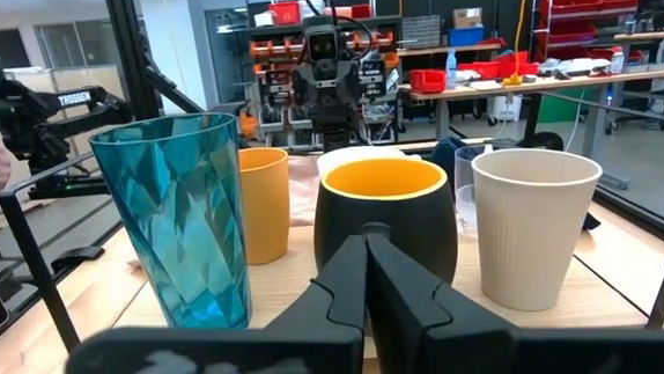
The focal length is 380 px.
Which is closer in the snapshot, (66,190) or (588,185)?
(588,185)

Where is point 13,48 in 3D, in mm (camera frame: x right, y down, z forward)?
(-3377, -1470, 3881)

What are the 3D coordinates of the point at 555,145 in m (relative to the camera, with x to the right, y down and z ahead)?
(0.435, -0.081, 0.733)

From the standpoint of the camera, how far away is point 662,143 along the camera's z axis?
3252mm

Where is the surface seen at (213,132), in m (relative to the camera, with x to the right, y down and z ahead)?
(-0.070, -0.032, 0.220)

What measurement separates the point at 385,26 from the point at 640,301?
2157mm

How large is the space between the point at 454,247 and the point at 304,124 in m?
2.100

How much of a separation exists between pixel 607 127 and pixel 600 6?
1.287 meters

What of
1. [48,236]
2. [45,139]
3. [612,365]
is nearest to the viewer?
[612,365]

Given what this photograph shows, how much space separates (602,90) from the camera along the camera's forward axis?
271.7cm

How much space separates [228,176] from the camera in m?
0.238

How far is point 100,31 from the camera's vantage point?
405.7 cm

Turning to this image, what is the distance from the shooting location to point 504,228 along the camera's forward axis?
0.263 meters

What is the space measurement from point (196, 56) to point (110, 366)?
557.9 cm

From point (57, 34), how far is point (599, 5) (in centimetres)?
568.1

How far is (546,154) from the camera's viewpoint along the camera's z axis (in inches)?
11.46

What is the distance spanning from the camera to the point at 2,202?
0.211 metres

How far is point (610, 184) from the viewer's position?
2.496 metres

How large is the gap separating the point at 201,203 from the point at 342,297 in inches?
7.11

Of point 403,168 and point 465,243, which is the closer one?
point 403,168

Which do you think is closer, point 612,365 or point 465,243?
point 612,365

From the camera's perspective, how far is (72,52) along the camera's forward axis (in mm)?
4031

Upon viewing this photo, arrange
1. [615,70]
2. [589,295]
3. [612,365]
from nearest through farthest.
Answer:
[612,365]
[589,295]
[615,70]
